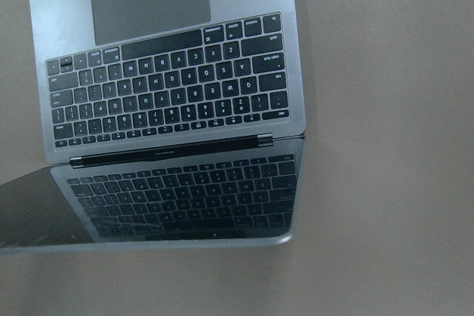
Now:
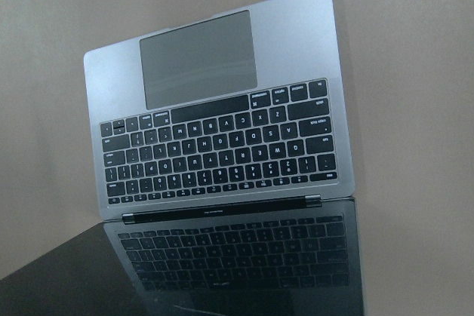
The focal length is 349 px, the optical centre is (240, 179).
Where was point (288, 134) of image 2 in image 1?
[241, 71]
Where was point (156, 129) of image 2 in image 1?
[106, 66]
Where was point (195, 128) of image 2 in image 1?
[146, 65]
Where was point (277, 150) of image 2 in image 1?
[230, 88]
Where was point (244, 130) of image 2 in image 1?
[196, 67]
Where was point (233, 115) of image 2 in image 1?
[186, 50]
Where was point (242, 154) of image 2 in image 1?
[195, 93]
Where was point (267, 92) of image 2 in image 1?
[221, 26]
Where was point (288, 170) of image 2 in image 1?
[241, 108]
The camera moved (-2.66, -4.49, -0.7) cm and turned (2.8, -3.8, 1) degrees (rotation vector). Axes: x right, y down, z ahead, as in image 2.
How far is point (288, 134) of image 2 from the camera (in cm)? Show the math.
Same point in image 1: (241, 71)
Lens distortion: small
Without the rotation = (241, 71) rotated by (-2.8, 3.8, -1) degrees = (262, 89)
Shift in y = 89 - 134 = -45 px
Pixels from centre = 89 - 179 = -90 px
Depth = (focal length * move down - pixels from centre * move ahead) / shift = (349 * (-4.49) - (-90) * (-0.7)) / (-45) = (-1567.01 - 63) / (-45) = -1630.01 / (-45) = 36.2 cm
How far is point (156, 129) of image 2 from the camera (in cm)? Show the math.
Same point in image 1: (106, 66)
Lens distortion: small
Without the rotation = (106, 66) rotated by (-2.8, 3.8, -1) degrees = (132, 89)
Shift in y = 89 - 129 = -40 px
Pixels from centre = 89 - 179 = -90 px
Depth = (focal length * move down - pixels from centre * move ahead) / shift = (349 * (-4.49) - (-90) * (-0.7)) / (-40) = (-1567.01 - 63) / (-40) = -1630.01 / (-40) = 40.8 cm
